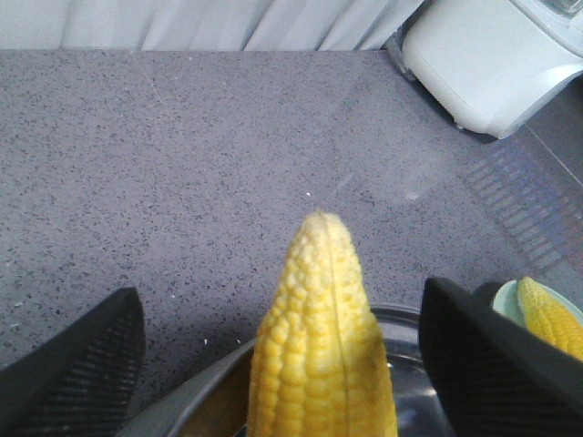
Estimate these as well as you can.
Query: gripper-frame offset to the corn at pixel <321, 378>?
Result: right: 9 mm, then down: 12 mm, then back: 12 mm
